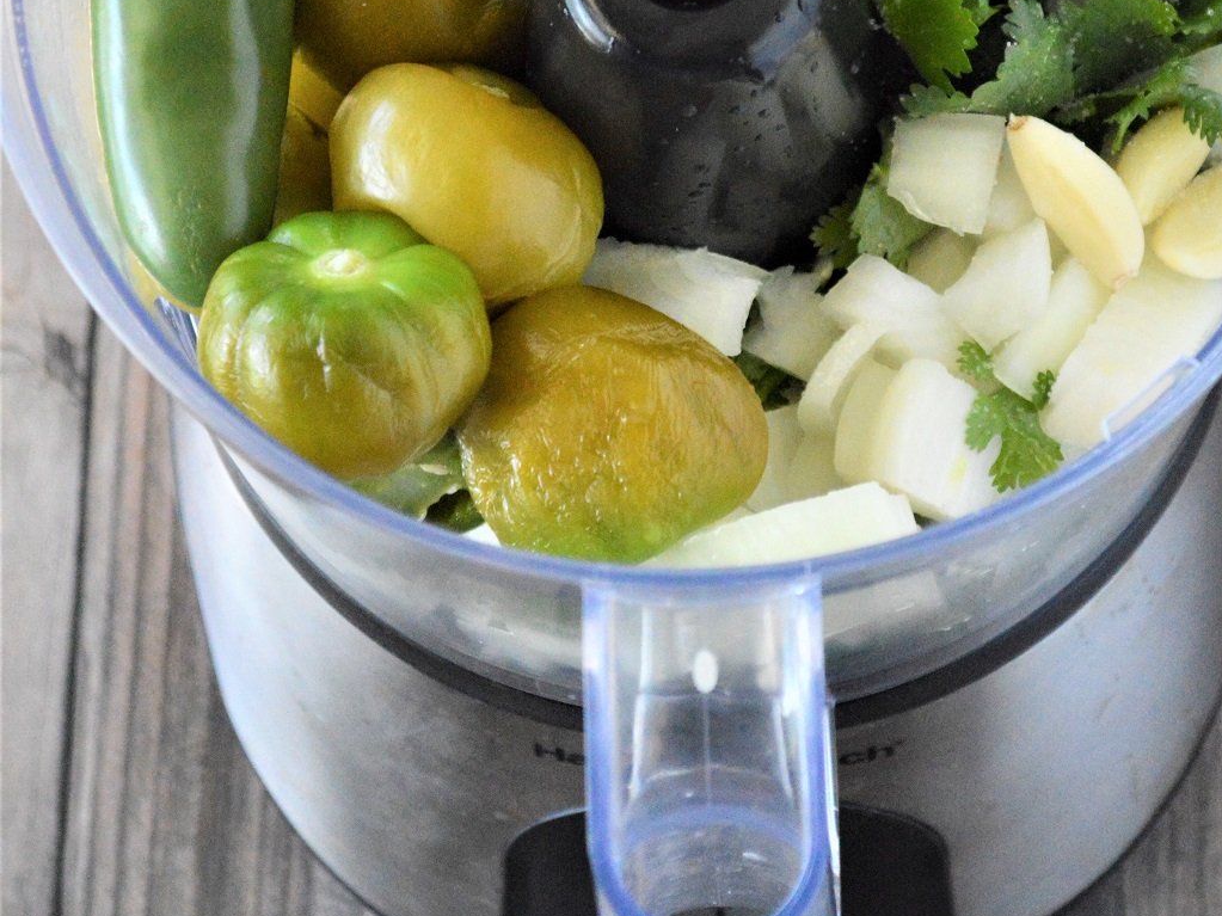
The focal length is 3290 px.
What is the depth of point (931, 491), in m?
0.506
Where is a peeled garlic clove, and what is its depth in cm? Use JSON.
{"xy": [1080, 200], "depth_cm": 51.5}
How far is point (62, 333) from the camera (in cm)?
63.0
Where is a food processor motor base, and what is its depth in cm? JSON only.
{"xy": [906, 756], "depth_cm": 53.9}
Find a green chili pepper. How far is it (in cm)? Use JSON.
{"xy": [194, 36], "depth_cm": 49.7}
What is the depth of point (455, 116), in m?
0.500
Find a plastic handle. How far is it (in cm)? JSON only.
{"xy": [712, 834], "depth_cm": 44.9}
